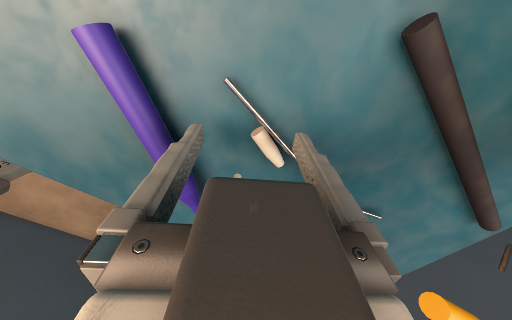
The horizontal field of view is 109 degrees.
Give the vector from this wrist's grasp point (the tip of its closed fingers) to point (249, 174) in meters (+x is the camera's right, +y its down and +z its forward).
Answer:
(-0.002, 0.039, 0.060)

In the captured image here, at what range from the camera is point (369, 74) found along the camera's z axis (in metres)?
0.170

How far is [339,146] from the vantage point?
0.210 m

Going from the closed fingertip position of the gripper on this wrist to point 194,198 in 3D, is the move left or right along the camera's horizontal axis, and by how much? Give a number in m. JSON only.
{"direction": "left", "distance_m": 0.066}

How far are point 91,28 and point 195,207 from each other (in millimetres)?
180

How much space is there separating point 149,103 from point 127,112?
19 millimetres

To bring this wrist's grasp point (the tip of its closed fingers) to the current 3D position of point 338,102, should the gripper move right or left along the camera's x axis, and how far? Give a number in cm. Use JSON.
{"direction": "right", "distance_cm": 8.7}

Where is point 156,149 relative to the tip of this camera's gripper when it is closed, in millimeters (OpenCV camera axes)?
(-88, 11, 6)

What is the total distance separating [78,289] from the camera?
1.244 m

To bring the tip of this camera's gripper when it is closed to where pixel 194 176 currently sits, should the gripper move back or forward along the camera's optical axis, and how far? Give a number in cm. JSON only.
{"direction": "forward", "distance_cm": 5.9}

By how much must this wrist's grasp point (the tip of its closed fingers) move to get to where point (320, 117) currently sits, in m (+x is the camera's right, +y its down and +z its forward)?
(0.072, -0.023, 0.023)

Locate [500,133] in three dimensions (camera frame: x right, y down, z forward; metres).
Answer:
(0.275, -0.030, 0.207)

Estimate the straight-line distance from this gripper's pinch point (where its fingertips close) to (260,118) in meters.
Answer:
0.025

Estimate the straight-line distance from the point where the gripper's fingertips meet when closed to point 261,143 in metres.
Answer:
0.023

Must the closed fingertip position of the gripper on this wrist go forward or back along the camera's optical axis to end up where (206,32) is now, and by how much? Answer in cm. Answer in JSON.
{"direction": "back", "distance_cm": 1.9}

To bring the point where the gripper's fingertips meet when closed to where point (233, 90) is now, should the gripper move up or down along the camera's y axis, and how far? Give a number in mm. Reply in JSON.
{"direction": "up", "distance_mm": 41}

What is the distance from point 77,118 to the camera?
183 millimetres

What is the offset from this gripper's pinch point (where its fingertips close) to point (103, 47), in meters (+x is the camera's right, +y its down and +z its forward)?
(-0.104, -0.059, -0.035)

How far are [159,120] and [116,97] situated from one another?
3.5cm

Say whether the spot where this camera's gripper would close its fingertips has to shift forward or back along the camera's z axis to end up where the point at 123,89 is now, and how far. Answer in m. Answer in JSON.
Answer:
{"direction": "back", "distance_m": 0.022}
